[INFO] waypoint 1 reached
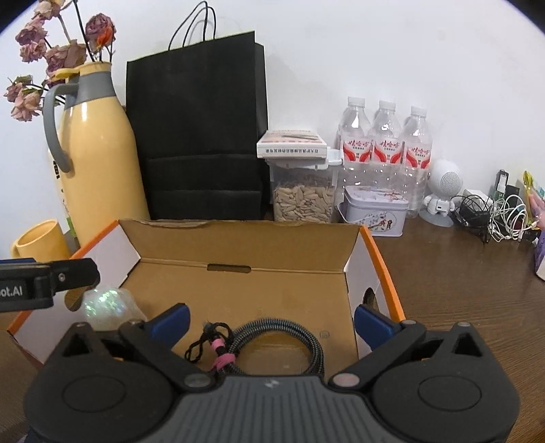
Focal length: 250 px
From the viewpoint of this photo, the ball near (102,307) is 189 millimetres away.
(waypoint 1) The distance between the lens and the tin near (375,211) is 378 millimetres.
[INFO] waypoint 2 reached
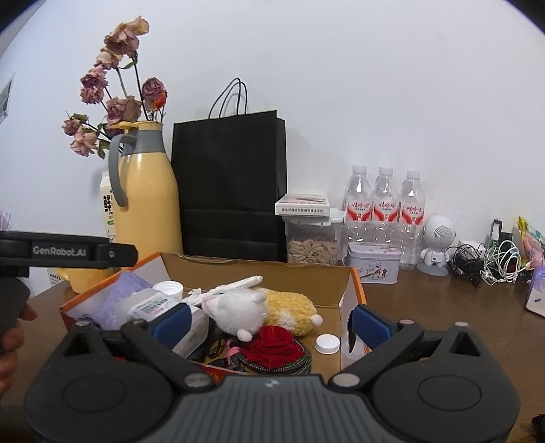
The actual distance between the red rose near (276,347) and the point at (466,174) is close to 601 millimetres.
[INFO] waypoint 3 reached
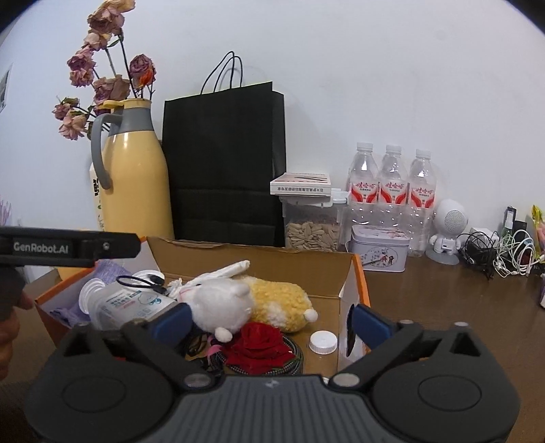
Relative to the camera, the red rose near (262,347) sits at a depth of 193 millimetres.
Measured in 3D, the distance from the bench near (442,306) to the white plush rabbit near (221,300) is 313 millimetres.
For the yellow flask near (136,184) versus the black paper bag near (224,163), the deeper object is the black paper bag.
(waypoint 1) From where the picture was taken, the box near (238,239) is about 301 millimetres away.
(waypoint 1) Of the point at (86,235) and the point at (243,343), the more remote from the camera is the point at (86,235).
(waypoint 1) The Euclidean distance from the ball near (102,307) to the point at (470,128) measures 697 millimetres.
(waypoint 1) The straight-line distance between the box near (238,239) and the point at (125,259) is 165 millimetres.
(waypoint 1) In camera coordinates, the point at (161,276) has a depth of 311 millimetres.
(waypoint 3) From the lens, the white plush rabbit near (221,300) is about 194 millimetres away.
